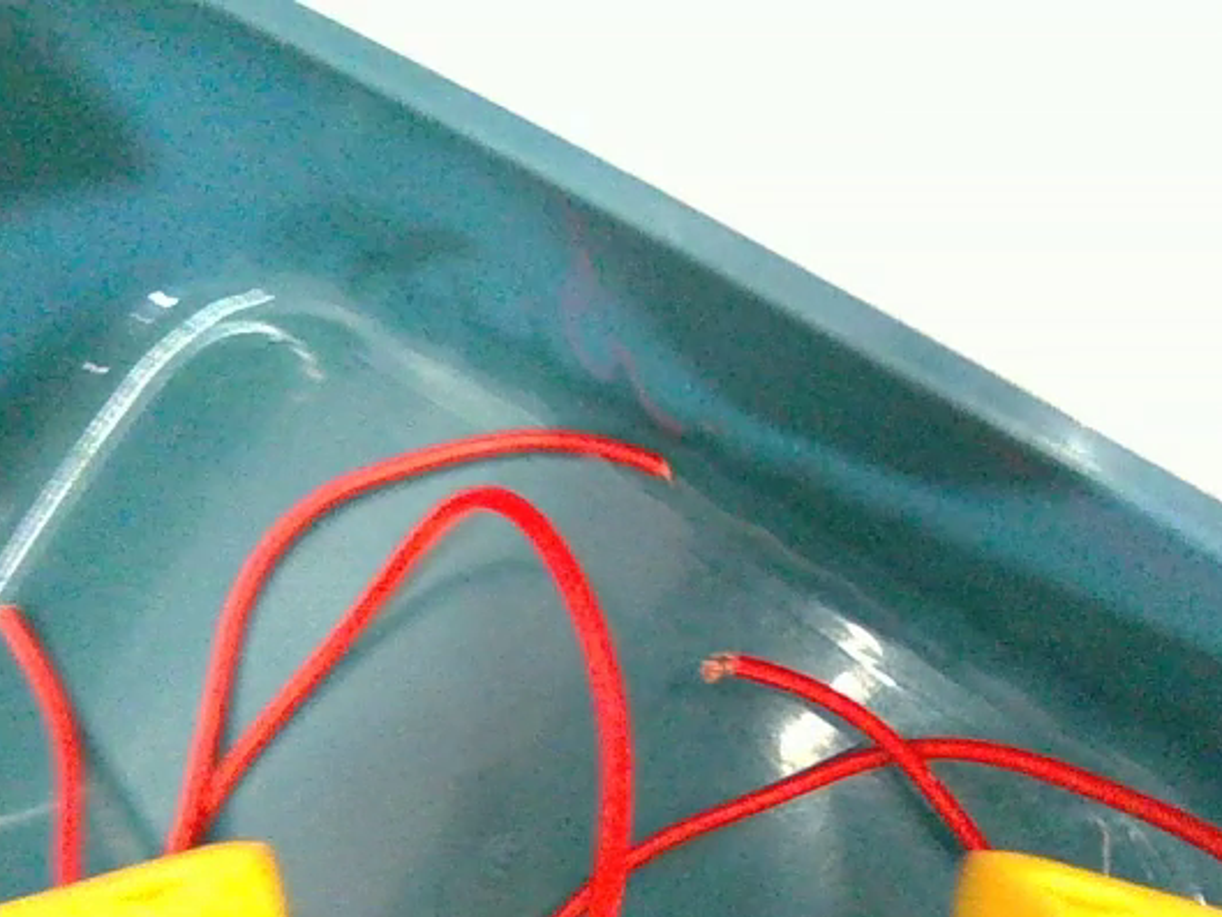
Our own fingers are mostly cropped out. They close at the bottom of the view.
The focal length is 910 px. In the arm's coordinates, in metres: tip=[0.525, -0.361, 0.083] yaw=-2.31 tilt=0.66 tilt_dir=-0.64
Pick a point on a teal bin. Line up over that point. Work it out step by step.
Teal bin: pixel (222, 259)
Going straight down, the gripper lands at: (642, 841)
Offset right in the image ≈ -0.073 m
Offset up in the image ≈ 0.097 m
Image right, in the arm's axes = (cos(yaw), sin(yaw)) = (cos(-2.31), sin(-2.31)) = (-0.674, -0.739)
Image up, in the arm's axes = (-sin(yaw), cos(yaw)) = (0.739, -0.674)
Move = offset right × image right + offset up × image up = -0.073 × (-0.674, -0.739) + 0.097 × (0.739, -0.674) = (0.121, -0.011) m
New position = tip + move = (0.525, -0.361) + (0.121, -0.011) = (0.646, -0.372) m
Length of the move = √(0.121² + (-0.011)²) = 0.121 m
Already lined up (within 0.02 m)? 0.121 ≥ 0.02, so no
